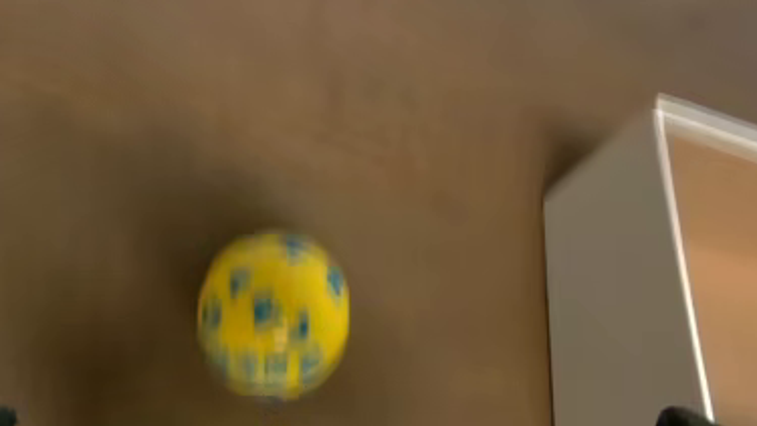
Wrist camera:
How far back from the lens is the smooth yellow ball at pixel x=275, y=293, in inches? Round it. 10
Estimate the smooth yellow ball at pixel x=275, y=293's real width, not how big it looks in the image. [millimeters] 60
